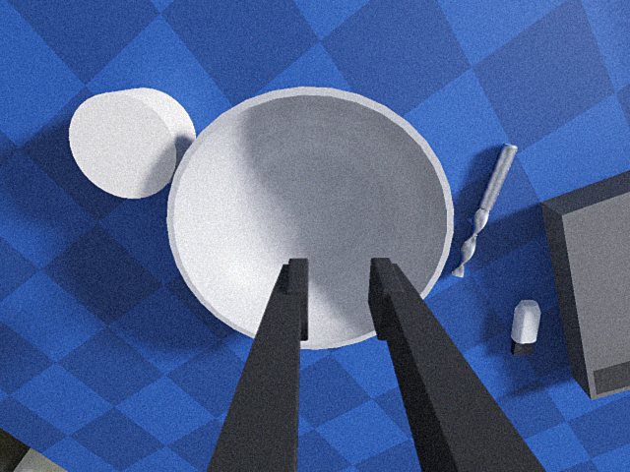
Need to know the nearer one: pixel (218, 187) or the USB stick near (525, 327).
pixel (218, 187)

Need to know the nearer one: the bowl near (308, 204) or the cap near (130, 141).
the cap

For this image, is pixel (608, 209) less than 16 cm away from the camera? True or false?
false

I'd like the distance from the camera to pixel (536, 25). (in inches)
6.9 in

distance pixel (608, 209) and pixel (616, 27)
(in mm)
91 mm

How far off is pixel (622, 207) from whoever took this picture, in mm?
209 mm

